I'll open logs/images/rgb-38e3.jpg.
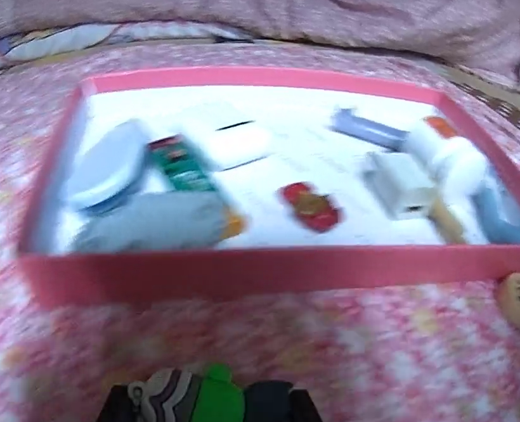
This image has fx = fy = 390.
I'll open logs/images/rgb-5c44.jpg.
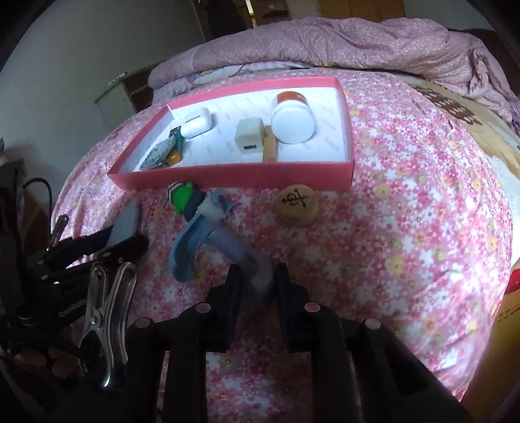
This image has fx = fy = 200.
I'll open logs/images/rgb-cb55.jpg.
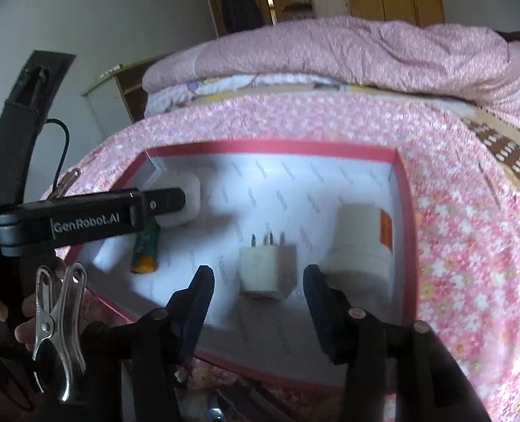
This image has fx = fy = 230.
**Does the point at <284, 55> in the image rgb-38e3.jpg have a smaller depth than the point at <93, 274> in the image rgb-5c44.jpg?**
no

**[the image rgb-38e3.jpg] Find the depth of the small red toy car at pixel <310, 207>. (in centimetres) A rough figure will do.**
about 19 centimeters

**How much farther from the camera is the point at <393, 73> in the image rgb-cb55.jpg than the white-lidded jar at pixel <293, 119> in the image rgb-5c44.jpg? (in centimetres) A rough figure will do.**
27 centimeters

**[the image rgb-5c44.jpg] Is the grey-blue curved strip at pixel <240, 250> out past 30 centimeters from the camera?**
no

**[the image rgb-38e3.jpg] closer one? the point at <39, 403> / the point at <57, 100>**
the point at <39, 403>

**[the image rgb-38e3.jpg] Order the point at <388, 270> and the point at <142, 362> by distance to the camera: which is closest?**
the point at <142, 362>

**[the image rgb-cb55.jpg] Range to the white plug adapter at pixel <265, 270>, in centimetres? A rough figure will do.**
about 13 centimeters

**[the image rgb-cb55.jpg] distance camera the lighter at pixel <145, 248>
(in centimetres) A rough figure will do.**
about 17 centimeters

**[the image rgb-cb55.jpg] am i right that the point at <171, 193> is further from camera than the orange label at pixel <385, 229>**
yes

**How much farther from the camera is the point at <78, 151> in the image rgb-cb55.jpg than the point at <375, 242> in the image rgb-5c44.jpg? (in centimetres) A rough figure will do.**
101 centimeters

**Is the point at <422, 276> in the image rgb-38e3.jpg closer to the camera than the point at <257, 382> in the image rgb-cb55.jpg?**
no

